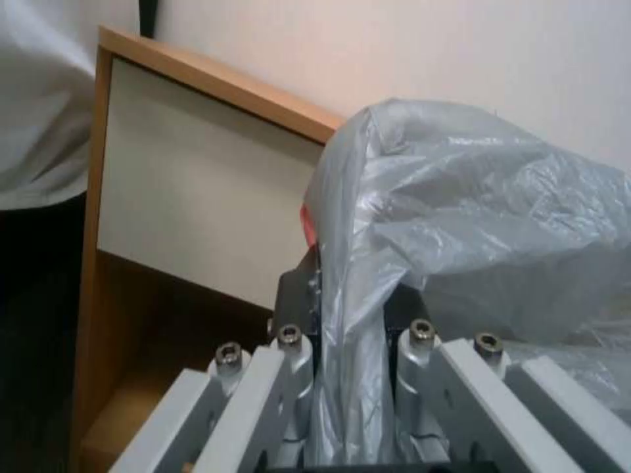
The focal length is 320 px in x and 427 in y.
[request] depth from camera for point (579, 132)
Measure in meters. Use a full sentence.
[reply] The camera sees point (579, 132) at a depth of 0.638 m.
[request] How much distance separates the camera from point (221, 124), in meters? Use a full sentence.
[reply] From the lens, point (221, 124) is about 0.314 m away.
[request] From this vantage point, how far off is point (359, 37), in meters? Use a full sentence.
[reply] The distance from the camera to point (359, 37) is 0.586 m.
